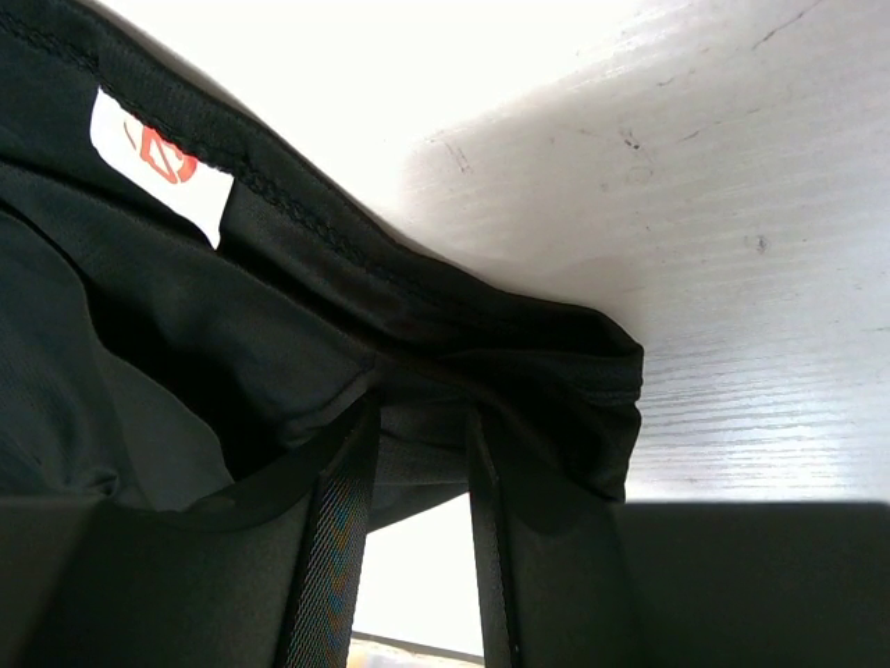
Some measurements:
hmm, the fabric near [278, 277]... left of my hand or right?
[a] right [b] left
b
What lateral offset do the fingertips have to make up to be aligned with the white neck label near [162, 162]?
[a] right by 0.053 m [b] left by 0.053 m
b
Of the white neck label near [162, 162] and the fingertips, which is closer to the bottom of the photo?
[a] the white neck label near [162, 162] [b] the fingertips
b
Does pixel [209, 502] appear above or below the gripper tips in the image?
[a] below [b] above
a
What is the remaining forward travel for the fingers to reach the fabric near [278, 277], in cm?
1.1 cm.
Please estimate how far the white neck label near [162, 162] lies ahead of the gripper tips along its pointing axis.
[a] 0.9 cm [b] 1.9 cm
b
